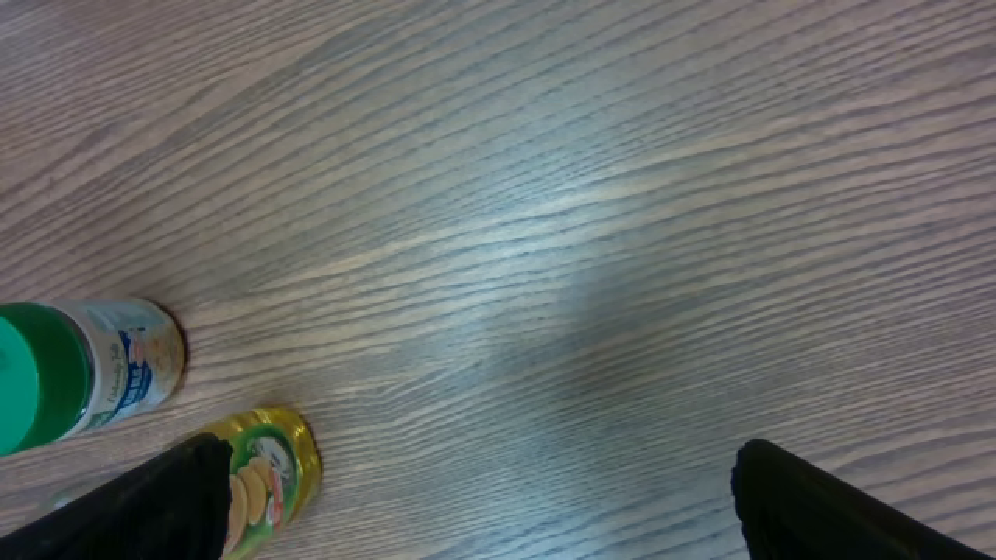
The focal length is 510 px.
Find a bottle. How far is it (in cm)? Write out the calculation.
Location: (91, 352)
Opposite edges: (89, 300), (93, 428)
Size in the image = √((93 − 89)² + (428 − 300)²) = 128 px
Real size ≈ 6.1 cm
Distance from the camera = focal length × real size ÷ size in the image = 510 × 6.1 ÷ 128 = 24.3 cm
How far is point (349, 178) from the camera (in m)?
0.28
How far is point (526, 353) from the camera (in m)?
0.26
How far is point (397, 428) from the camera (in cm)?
27.4
